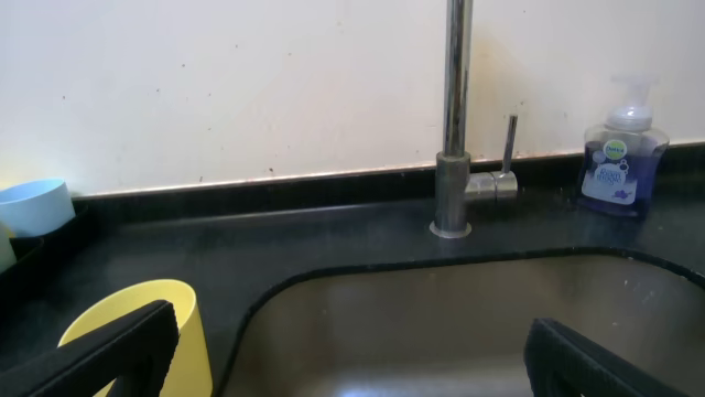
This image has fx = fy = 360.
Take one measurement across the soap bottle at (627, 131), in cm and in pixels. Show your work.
Real size ≈ 17.2 cm
Edge pixels: (616, 214), (635, 76)
Size in pixels = √((635 - 616)² + (214 - 76)²) = 139 px
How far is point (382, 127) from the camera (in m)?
0.478
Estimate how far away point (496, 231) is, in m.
0.425
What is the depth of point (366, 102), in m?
0.465
